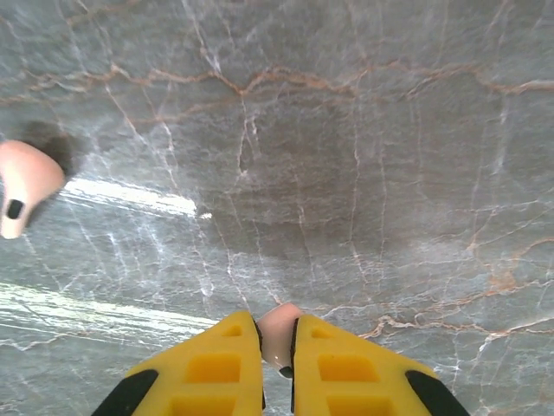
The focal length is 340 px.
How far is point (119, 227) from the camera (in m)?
0.107
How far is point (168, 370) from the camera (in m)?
0.064
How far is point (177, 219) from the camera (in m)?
0.107
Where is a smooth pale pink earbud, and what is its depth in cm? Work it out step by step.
Location: (275, 325)
Endpoints: (271, 366), (282, 304)
Apparent size = sqrt((282 - 271)^2 + (366 - 304)^2) = 63 px
True size ≈ 1.6 cm
Depth = focal length * true size / apparent size = 340 * 1.6 / 63 = 8.6 cm
